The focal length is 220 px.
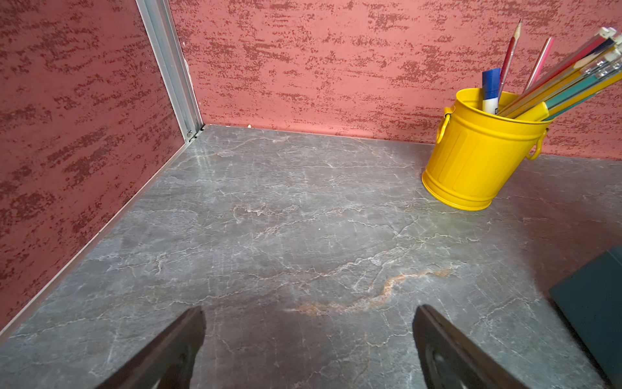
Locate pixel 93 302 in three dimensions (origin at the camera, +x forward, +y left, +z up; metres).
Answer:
(0.189, 0.187, -0.089)

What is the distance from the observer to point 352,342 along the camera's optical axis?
176 millimetres

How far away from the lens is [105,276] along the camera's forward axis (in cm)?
20.6

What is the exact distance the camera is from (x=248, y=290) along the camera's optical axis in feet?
0.66

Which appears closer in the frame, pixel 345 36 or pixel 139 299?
pixel 139 299

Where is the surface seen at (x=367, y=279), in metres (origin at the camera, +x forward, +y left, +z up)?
(0.214, -0.059, -0.079)

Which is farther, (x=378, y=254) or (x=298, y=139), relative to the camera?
(x=298, y=139)

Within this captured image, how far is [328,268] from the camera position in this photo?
222 mm

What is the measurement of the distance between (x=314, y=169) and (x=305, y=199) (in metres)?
0.07

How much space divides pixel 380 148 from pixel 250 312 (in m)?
0.32

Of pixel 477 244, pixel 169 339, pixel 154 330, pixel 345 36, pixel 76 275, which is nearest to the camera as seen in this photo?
pixel 169 339

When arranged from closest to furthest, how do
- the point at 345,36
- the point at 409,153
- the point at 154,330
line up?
the point at 154,330, the point at 345,36, the point at 409,153

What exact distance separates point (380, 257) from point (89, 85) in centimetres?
39.8

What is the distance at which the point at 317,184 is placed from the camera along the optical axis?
0.31 meters

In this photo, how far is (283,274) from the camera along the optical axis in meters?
0.21

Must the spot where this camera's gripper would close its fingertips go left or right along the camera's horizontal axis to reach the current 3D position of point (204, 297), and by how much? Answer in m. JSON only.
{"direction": "left", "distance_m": 0.094}

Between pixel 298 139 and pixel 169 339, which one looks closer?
pixel 169 339

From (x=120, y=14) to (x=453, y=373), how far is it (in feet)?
1.56

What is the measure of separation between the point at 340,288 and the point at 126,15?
17.48 inches

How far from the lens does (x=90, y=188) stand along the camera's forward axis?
0.28m

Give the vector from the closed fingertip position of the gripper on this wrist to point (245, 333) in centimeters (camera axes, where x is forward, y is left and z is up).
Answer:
(8.2, 5.1, -5.7)

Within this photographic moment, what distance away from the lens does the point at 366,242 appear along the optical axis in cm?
24.5

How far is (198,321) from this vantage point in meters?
0.09

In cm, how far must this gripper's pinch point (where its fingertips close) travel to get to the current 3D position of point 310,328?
10.3

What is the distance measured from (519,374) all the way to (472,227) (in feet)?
0.47

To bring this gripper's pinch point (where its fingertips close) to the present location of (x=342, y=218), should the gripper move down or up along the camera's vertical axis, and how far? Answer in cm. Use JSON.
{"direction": "up", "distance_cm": 2.1}

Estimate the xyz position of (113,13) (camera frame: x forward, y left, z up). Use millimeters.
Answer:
(291, 260, 225)
